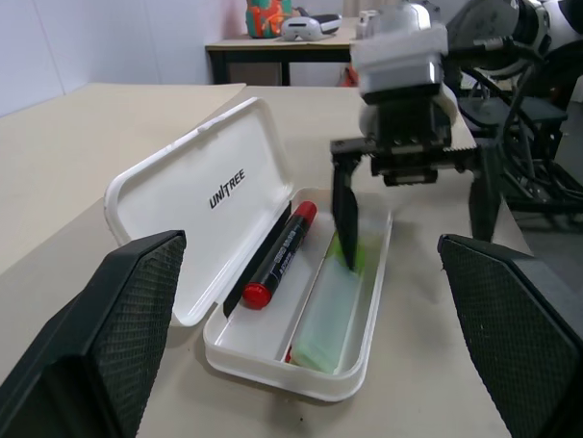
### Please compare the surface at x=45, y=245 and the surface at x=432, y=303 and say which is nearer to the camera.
the surface at x=432, y=303

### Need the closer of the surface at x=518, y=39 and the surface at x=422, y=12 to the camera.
the surface at x=422, y=12

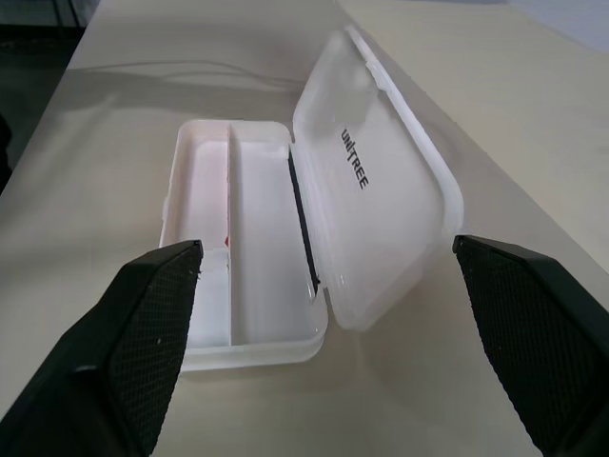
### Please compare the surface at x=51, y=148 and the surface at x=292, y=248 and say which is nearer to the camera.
the surface at x=292, y=248

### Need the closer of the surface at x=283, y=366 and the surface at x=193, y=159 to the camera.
the surface at x=283, y=366

